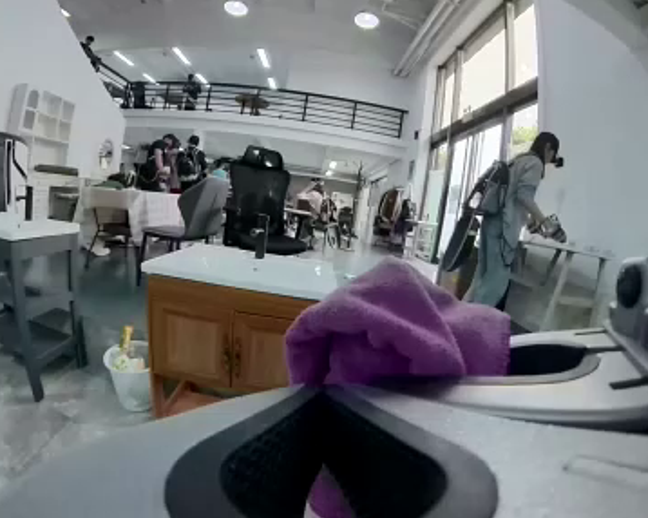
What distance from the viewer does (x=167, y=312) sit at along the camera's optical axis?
2.562 feet

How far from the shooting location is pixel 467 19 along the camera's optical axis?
3.414 meters

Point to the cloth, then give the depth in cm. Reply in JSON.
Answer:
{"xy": [397, 328], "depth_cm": 10.1}

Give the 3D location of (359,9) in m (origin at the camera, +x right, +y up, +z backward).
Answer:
(0.725, 5.071, -4.374)

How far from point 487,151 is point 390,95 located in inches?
134.02

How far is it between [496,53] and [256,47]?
15.988 feet

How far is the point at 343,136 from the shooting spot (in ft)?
19.900

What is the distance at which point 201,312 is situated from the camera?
78.4cm

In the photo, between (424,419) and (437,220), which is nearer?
(424,419)

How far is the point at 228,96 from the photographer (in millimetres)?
5861

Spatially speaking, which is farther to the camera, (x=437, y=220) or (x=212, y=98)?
(x=212, y=98)

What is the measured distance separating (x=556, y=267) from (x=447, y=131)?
12.752 ft

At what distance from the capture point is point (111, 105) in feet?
12.512

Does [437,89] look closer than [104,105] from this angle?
No

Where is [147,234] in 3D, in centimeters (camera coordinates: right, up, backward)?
(-117.0, 15.8, -162.9)

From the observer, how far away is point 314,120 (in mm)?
5996

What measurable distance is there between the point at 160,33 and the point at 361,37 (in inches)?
178.39

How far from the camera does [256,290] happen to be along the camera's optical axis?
77.6 cm
